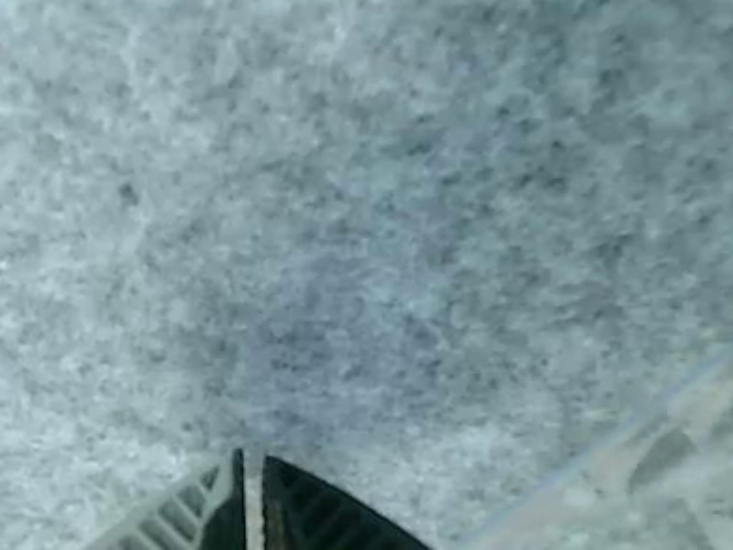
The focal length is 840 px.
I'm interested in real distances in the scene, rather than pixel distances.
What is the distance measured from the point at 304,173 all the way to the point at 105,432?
0.048 m

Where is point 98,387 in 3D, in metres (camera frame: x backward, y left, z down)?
(-0.111, 0.036, 0.015)

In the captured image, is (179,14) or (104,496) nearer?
(179,14)

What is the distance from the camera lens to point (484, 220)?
0.106 meters

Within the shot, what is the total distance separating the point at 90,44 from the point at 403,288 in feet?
0.155

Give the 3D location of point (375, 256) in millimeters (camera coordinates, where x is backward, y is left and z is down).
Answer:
(-107, -1, -2)

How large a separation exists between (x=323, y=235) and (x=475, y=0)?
0.031 metres

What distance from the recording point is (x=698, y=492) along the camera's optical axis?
5.45 inches

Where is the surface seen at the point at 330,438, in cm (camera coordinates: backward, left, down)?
(-12.2, 0.5, 2.4)

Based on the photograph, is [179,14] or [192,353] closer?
[179,14]

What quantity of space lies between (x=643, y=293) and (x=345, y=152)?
46 mm

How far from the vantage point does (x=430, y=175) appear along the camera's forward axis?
10.2cm

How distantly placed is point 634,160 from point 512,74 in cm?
1.9

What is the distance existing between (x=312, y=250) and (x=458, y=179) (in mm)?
20

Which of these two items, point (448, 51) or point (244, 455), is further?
point (244, 455)

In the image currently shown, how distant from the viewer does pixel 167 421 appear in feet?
0.381

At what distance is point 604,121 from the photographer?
0.101 m

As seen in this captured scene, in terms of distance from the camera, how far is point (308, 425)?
0.120 meters

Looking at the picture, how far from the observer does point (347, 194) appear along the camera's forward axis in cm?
10.2

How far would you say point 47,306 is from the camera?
4.08 inches

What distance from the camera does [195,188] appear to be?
9.8cm
